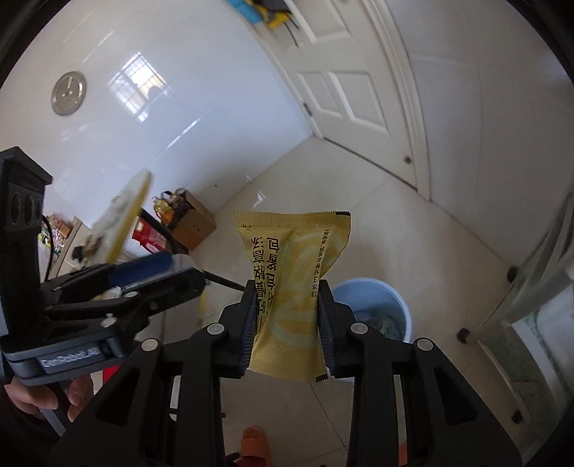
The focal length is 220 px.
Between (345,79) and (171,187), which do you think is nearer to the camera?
(345,79)

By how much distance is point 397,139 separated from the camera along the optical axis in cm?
72.2

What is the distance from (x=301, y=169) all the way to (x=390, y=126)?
690 millimetres

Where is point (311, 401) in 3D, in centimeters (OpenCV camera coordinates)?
(8.7, 57.2, 58.0)

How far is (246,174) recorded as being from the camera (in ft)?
4.925

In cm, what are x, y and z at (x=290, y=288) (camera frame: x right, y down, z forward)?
(0.3, 2.7, 10.4)

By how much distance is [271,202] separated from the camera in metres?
1.282

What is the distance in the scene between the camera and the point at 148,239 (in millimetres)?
1270

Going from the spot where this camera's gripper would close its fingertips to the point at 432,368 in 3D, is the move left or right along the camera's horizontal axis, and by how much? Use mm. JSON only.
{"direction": "right", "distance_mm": 46}

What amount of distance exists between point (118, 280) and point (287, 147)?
1.508 metres

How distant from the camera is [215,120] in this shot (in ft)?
3.956

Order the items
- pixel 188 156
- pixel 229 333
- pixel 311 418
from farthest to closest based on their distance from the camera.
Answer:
pixel 188 156 > pixel 311 418 > pixel 229 333

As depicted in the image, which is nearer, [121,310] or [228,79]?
[121,310]

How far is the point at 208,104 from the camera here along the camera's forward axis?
3.707 feet

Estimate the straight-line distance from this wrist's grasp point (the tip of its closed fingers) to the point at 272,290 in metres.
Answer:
0.027

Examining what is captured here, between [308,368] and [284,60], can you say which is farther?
[284,60]

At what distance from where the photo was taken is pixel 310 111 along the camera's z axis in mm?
1267

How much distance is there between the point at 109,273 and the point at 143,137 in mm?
1327

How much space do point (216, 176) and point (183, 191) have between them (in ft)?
0.800

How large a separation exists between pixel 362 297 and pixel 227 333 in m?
0.565

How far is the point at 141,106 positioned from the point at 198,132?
417 millimetres

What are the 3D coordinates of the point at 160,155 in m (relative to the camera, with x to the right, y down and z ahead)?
(-0.781, -0.471, 1.180)

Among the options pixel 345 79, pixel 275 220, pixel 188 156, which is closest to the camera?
pixel 275 220

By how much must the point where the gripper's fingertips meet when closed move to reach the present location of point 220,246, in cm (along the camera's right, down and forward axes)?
(-38.4, 6.0, 115.4)

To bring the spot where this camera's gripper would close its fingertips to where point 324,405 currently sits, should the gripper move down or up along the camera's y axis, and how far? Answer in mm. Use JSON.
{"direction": "down", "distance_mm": 531}

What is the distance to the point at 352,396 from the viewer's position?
0.534 meters

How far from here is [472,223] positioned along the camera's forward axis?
23.06 inches
